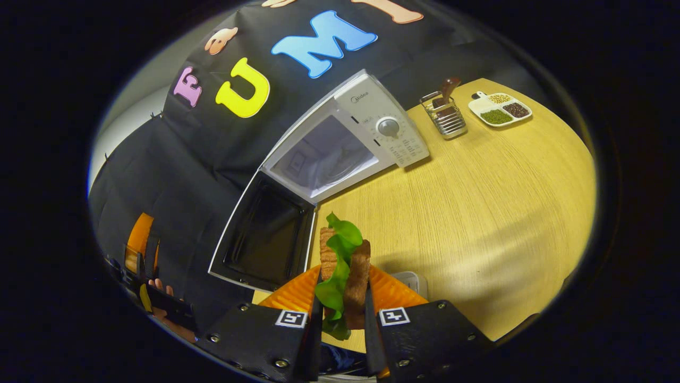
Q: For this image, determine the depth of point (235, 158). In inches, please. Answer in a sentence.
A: Point (235, 158) sits 32.6 in from the camera.
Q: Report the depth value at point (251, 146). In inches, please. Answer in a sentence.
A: Relative to the camera, point (251, 146) sits at a depth of 30.9 in.
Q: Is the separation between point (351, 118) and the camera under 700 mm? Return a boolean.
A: True
